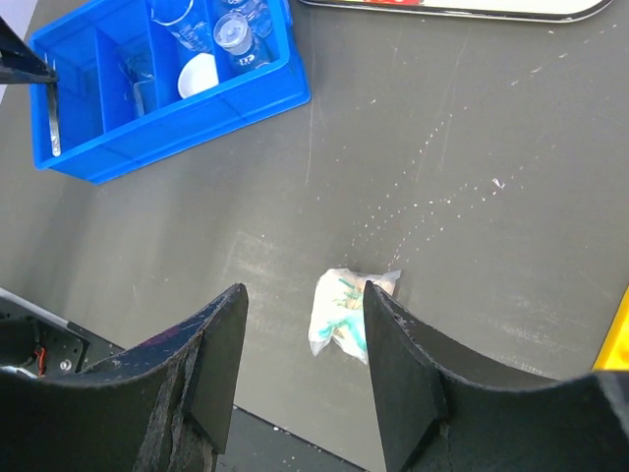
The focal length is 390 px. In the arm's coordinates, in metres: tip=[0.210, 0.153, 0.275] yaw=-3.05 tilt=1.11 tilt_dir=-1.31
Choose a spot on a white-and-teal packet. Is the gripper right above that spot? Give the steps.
White-and-teal packet: at (346, 310)
Going straight down, the gripper lands at: (389, 310)
Error right in the image ≈ -0.037 m
Error up in the image ≈ -0.001 m
Image right, in the arm's axes = (cos(yaw), sin(yaw)) = (cos(-3.05), sin(-3.05)) = (-0.996, -0.091)
Image up, in the arm's axes = (-sin(yaw), cos(yaw)) = (0.091, -0.996)
Move = error right × image right + error up × image up = -0.037 × (-0.996, -0.091) + (-0.001) × (0.091, -0.996) = (0.037, 0.004) m
New position = tip + move = (0.210, 0.153) + (0.037, 0.004) = (0.247, 0.157) m
Distance to move = √(0.037² + 0.004²) = 0.037 m
Lined up (within 0.02 m)? 0.037 ≥ 0.02, so no
